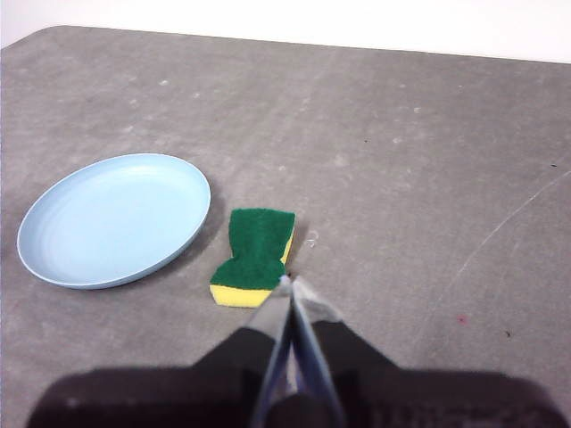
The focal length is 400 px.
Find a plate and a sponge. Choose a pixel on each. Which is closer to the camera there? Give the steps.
Plate: at (119, 218), depth: about 45.4 cm
Sponge: at (260, 232), depth: about 39.0 cm
Depths: 39.0 < 45.4
Closer to the camera: sponge
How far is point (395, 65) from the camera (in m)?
0.692
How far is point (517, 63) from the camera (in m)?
0.668
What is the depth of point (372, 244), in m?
0.415
